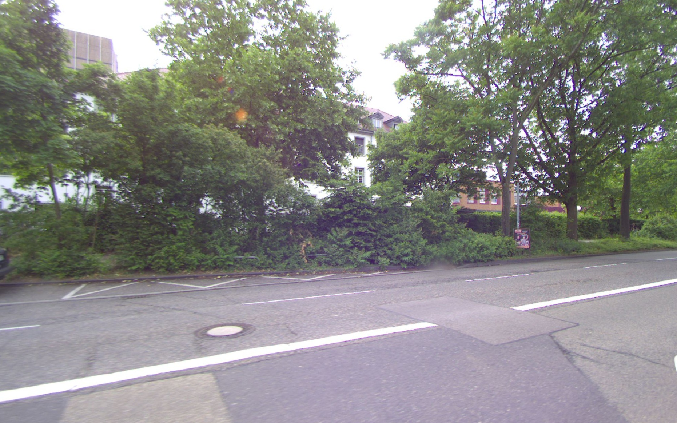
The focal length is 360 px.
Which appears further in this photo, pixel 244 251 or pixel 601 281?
pixel 244 251

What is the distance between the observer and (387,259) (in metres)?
13.2

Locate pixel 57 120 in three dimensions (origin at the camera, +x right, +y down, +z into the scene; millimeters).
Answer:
(-8927, -2773, 11583)

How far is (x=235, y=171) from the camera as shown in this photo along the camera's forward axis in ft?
36.4

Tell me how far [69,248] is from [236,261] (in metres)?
4.75

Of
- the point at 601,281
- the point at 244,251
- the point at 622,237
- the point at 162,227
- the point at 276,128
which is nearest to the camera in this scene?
the point at 601,281

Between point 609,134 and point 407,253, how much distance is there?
15697 millimetres

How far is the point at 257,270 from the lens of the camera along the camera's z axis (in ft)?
37.0

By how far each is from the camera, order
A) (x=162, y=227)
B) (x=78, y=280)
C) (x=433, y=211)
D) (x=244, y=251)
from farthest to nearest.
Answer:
(x=433, y=211), (x=244, y=251), (x=162, y=227), (x=78, y=280)

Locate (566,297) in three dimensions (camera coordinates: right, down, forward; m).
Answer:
(4.26, 1.54, 6.59)

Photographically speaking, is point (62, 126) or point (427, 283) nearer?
point (427, 283)

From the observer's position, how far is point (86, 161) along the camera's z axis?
1149 cm

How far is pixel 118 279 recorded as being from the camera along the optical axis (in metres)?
10.0

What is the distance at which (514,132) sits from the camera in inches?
688

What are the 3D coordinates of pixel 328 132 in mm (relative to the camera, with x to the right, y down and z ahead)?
(-520, -3995, 18958)

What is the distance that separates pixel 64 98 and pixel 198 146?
3.69 metres

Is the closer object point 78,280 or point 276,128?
point 78,280

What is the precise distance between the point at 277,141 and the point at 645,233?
25.0m

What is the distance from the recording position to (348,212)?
13.3 meters

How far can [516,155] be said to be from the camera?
18.5 metres

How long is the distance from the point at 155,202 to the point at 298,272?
15.6 feet

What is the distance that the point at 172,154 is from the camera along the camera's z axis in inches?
412

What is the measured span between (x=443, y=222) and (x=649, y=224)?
835 inches
